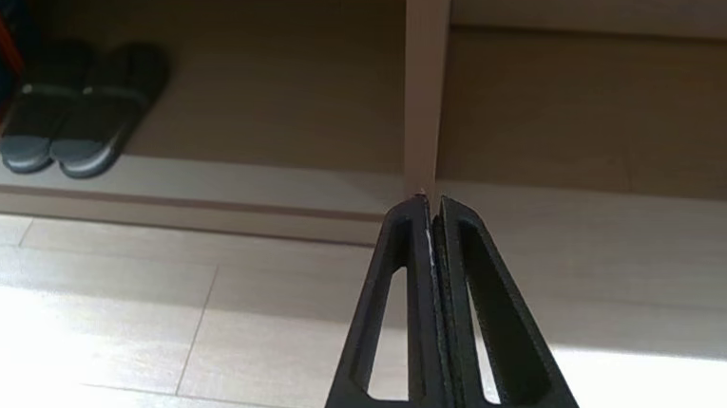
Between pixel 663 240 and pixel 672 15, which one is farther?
pixel 672 15

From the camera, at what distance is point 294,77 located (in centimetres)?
101.5

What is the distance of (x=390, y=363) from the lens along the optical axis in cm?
73.2

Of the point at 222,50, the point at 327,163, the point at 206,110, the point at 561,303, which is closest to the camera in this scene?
the point at 561,303

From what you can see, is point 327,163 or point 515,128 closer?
point 327,163

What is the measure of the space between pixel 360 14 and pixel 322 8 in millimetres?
72

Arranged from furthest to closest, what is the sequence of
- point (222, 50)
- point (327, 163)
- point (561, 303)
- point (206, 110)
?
point (222, 50) → point (206, 110) → point (327, 163) → point (561, 303)

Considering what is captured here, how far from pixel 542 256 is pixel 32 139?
2.464ft

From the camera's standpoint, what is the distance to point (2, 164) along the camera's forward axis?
92.1 centimetres

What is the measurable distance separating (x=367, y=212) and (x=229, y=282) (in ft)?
0.715

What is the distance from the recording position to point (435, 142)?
716 millimetres

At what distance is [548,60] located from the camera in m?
1.120

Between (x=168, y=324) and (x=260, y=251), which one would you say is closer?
(x=168, y=324)

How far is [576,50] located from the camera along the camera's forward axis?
3.721ft

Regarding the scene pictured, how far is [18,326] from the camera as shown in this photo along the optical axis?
2.736ft

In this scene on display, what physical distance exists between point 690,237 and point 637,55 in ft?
1.323

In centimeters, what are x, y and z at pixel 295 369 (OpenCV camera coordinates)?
(-8.6, 21.1, 77.6)

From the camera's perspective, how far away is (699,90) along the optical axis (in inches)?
41.50

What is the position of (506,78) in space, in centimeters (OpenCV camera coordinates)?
(25.2, -22.1, 109.7)

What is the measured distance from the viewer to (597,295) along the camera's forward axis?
0.820 metres

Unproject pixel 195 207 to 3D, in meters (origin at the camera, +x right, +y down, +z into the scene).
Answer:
(-0.234, 0.005, 0.873)

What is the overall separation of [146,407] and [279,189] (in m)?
0.332

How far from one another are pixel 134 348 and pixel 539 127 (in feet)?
2.306
